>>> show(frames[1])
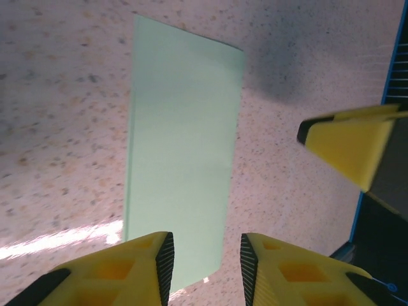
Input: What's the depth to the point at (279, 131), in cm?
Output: The point at (279, 131) has a depth from the camera of 26.3 cm.
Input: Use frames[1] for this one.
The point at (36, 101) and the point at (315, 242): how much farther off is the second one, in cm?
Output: From the viewpoint, the point at (315, 242) is farther than the point at (36, 101) by approximately 30.1 cm.
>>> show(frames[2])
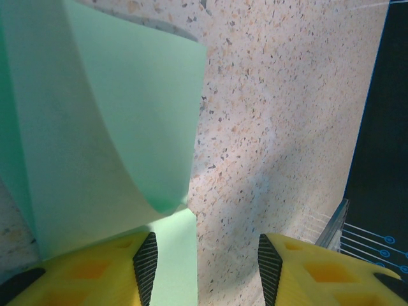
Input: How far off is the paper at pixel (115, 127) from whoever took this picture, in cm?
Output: The paper at pixel (115, 127) appears at a camera distance of 7.4 cm.
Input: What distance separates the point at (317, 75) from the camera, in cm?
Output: The depth of the point at (317, 75) is 19.7 cm.
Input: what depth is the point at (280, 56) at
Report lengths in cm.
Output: From the viewpoint of this photo, the point at (280, 56) is 14.3 cm away.
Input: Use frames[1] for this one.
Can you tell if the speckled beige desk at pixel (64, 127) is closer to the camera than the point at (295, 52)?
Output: yes
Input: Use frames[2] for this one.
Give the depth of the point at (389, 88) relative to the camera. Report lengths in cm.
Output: The estimated depth of the point at (389, 88) from the camera is 42.2 cm.
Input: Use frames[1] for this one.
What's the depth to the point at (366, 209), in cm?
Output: The distance from the camera to the point at (366, 209) comes out to 59.5 cm.
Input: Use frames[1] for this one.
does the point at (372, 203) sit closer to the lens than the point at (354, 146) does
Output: no
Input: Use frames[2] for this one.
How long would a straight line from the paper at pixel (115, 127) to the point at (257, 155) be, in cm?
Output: The 3D distance between the paper at pixel (115, 127) and the point at (257, 155) comes to 9.9 cm.
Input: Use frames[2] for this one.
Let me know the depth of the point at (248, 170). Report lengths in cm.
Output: Looking through the camera, the point at (248, 170) is about 14.8 cm away.
